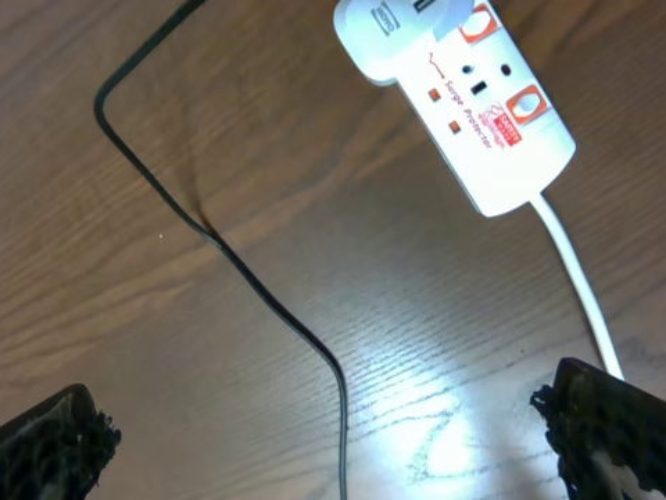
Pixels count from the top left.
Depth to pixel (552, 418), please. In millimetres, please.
88 mm
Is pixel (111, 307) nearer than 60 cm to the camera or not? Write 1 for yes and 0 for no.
1
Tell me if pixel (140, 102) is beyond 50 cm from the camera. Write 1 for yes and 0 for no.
0
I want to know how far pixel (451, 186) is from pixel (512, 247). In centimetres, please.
5.7 cm
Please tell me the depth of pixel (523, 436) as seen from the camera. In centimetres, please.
32.3 cm
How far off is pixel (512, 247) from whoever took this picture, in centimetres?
30.1 cm
